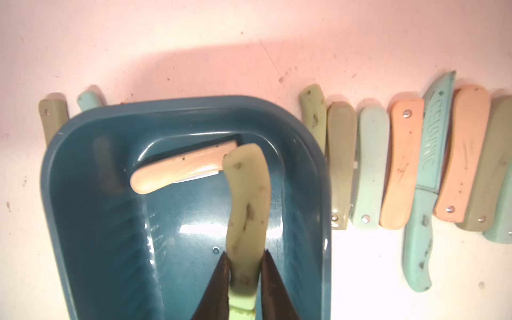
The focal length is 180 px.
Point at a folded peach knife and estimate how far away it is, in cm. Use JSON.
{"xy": [177, 168], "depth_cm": 15.4}
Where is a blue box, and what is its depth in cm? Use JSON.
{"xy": [82, 166], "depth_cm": 12.6}
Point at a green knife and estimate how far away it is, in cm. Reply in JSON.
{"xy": [248, 199], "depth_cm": 8.1}
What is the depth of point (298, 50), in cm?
14.6
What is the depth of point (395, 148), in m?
0.143
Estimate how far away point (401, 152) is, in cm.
14.3
